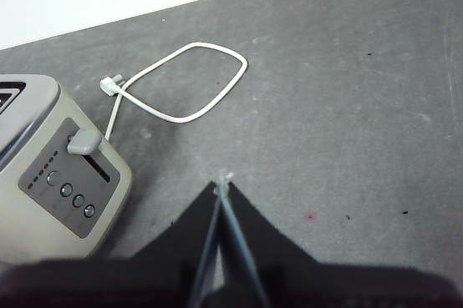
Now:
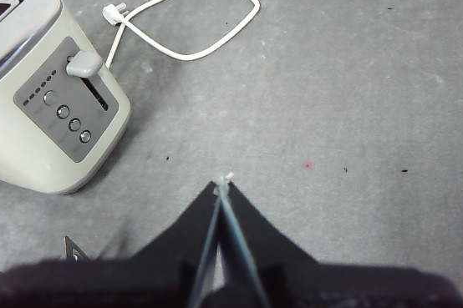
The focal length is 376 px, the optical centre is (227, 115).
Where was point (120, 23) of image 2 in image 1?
[117, 94]
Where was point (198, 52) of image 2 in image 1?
[193, 113]
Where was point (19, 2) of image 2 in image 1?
[20, 90]
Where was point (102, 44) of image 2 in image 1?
[101, 115]
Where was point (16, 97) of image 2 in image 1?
[20, 182]
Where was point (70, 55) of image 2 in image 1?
[70, 134]
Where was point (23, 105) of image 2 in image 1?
[28, 189]
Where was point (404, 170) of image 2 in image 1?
[405, 212]
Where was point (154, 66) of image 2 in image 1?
[152, 131]
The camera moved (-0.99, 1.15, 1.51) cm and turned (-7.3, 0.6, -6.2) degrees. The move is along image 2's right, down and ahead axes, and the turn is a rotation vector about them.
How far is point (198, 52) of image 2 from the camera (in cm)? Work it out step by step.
Match in image 1: (193, 113)
Lens distortion: small
With the camera's turn undone = (193, 113) rotated by (7.3, -0.6, 6.2) degrees = (192, 61)
Disparity in y = 61 − 52 = 9 px, too small to triangulate
Estimated depth ≈ 54.0 cm
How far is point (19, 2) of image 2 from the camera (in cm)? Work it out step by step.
Match in image 1: (20, 90)
Lens distortion: small
With the camera's turn undone = (20, 90) rotated by (7.3, -0.6, 6.2) degrees = (17, 18)
Disparity in y = 18 − 2 = 16 px
Pixels from centre = 18 − 115 = -97 px
Depth = (focal length × move down − pixels from centre × move ahead) ÷ disparity = (376 × 1.15 − (-97) × 1.51) ÷ 16 = (432.4 − (-146.47)) ÷ 16 = 578.87 ÷ 16 = 36.2 cm
